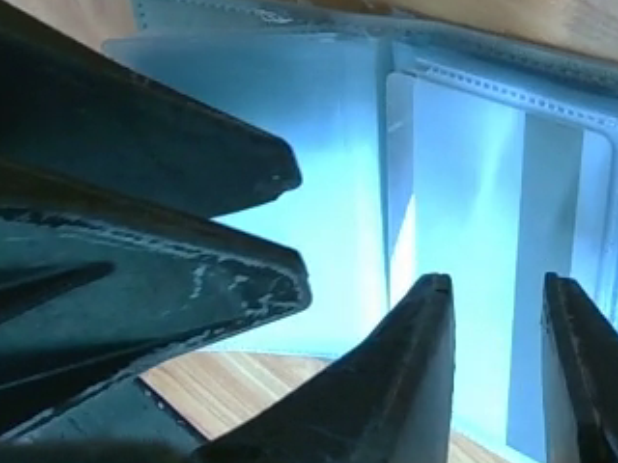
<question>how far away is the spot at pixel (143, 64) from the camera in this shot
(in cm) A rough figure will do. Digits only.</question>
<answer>20</answer>
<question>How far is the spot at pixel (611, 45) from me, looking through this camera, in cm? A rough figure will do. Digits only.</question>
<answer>15</answer>
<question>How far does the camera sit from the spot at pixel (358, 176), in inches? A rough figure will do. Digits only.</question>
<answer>8</answer>
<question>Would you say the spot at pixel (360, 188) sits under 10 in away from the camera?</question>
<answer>Yes</answer>
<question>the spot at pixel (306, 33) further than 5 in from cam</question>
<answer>Yes</answer>
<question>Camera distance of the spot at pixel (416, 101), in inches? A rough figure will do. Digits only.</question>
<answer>7</answer>
